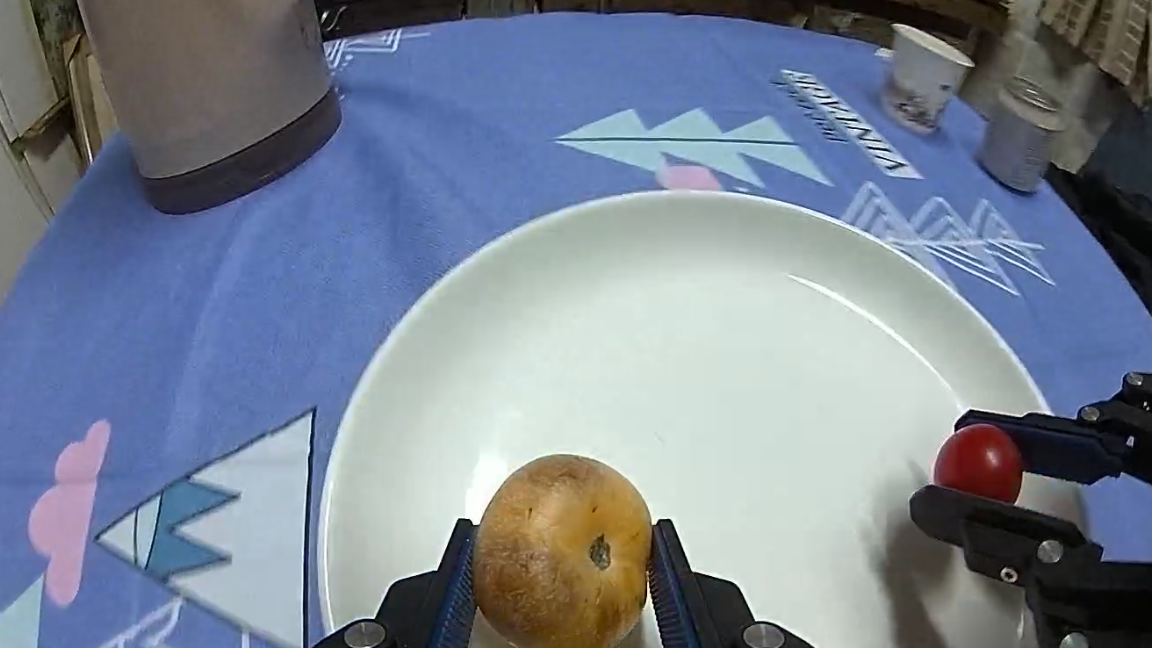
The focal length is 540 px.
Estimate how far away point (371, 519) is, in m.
0.14
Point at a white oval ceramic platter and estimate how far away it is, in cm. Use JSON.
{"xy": [775, 376], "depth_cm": 19.0}
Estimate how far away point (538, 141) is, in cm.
29.4
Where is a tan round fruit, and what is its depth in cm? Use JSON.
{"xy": [561, 554], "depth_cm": 10.1}
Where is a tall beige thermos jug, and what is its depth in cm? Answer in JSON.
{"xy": [229, 114], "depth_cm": 23.9}
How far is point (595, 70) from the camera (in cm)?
35.8
